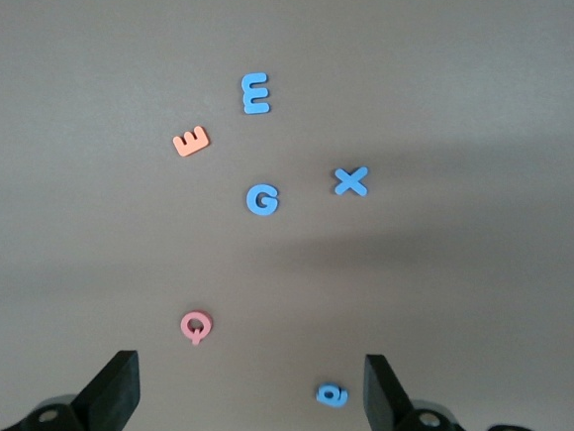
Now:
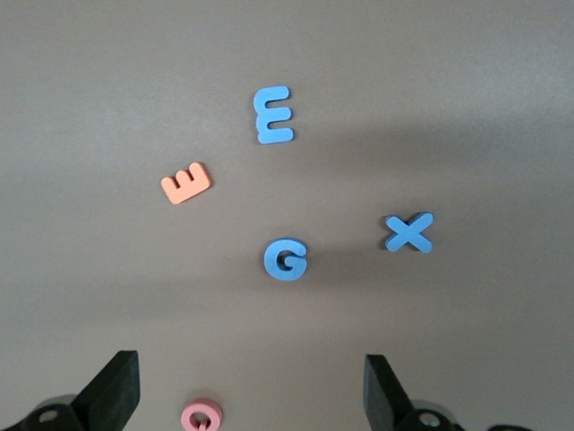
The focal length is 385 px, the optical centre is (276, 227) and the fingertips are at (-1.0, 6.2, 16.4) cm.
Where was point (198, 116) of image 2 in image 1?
[201, 92]
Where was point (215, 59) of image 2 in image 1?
[214, 52]
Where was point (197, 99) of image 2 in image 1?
[200, 80]
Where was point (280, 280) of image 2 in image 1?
[258, 215]
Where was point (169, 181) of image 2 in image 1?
[179, 139]
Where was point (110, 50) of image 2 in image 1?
[138, 42]
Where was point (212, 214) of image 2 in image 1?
[209, 165]
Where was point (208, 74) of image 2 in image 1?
[209, 63]
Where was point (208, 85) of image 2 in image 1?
[209, 70]
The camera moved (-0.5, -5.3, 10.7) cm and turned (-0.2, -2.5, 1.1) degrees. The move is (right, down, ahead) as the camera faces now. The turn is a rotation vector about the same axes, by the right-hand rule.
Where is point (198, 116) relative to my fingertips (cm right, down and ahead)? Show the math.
Match in image 1: (201, 92)
Lens distortion: small
Corrected for the turn = (201, 92) rotated by (0.2, 2.5, -1.1) degrees = (216, 93)
Shift in y = 93 − 116 = -23 px
Pixels from centre = 93 − 227 = -134 px
Depth = (focal length × move down − pixels from centre × move ahead) ÷ shift = (385 × (-5.3) − (-134) × 10.7) ÷ (-23) = (-2040.5 − (-1433.8)) ÷ (-23) = -606.7 ÷ (-23) = 26.4 cm
Right of the camera = (x − centre x) × depth ÷ focal length = (198 − 276) × 26.4 ÷ 385 = -5.3 cm
Down from the camera = (y − centre y) × depth ÷ focal length = (116 − 227) × 26.4 ÷ 385 = -7.6 cm
Offset = (right, down, depth) − fingertips = (-5.3, -7.6, 26.4) − (-1.0, 6.2, 16.4) = (-4.3, -13.8, 10.0) cm
Between the fingers? no
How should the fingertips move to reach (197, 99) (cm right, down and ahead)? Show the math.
Match in image 1: (200, 80)
Lens distortion: small
Corrected for the turn = (200, 80) rotated by (0.2, 2.5, -1.1) degrees = (214, 81)
Shift in y = 81 − 99 = -18 px
Pixels from centre = 81 − 227 = -146 px
Depth = (focal length × move down − pixels from centre × move ahead) ÷ shift = (385 × (-5.3) − (-146) × 10.7) ÷ (-18) = (-2040.5 − (-1562.2)) ÷ (-18) = -478.3 ÷ (-18) = 26.6 cm
Right of the camera = (x − centre x) × depth ÷ focal length = (197 − 276) × 26.6 ÷ 385 = -5.5 cm
Down from the camera = (y − centre y) × depth ÷ focal length = (99 − 227) × 26.6 ÷ 385 = -8.8 cm
Offset = (right, down, depth) − fingertips = (-5.5, -8.8, 26.6) − (-1.0, 6.2, 16.4) = (-4.5, -15.0, 10.2) cm
Between the fingers? no
